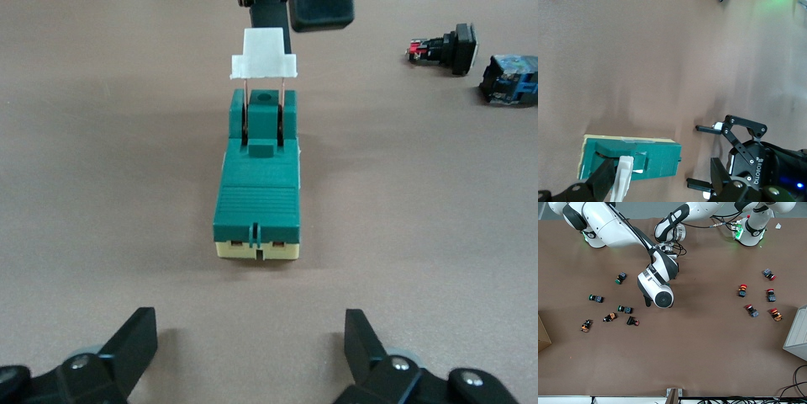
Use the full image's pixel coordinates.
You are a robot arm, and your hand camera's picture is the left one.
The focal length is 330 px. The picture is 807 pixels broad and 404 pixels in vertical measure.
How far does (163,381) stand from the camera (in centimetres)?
13.6

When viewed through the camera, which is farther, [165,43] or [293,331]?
[165,43]

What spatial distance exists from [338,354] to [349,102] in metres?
0.221

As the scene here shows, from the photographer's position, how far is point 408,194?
0.212m

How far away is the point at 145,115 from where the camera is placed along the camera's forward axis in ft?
0.914

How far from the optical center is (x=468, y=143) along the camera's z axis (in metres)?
0.250

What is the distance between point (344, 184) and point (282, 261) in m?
0.074

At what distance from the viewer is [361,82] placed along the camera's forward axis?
31.8cm

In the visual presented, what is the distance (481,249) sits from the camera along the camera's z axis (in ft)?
0.595

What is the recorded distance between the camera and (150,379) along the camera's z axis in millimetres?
137

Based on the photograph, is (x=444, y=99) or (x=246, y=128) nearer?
(x=246, y=128)

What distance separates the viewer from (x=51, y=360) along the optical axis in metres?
0.142

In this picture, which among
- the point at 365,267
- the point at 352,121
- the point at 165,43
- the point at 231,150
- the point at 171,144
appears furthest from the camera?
the point at 165,43

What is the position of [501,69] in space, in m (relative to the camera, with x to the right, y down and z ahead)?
(0.196, -0.116, 0.275)

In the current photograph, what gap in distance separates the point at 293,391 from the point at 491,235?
0.144 metres

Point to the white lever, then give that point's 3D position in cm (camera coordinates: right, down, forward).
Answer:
(262, 56), at (-0.6, -9.3, 20.2)

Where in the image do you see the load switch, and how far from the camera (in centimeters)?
(257, 191), 17.3 centimeters

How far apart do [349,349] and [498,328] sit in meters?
0.073

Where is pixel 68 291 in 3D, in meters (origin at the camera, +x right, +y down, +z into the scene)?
(-0.104, 0.044, 0.165)
